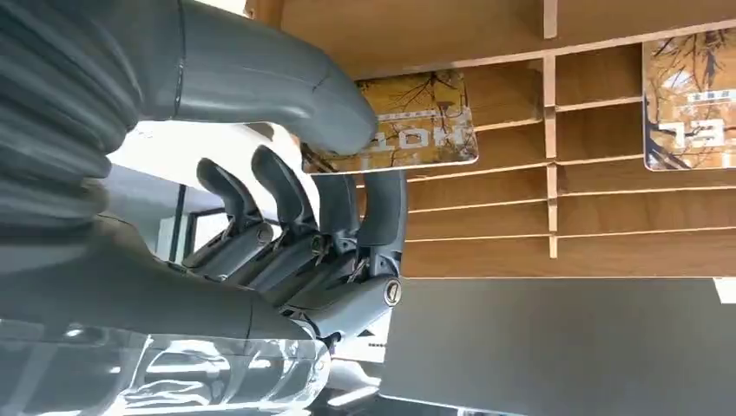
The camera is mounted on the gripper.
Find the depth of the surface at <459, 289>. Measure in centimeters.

around 37.2 centimeters

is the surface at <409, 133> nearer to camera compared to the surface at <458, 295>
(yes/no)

yes

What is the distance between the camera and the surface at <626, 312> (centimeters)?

around 29.7 centimeters

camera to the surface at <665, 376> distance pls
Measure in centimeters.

around 26.5 centimeters

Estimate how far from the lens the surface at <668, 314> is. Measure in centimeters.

around 28.4 centimeters

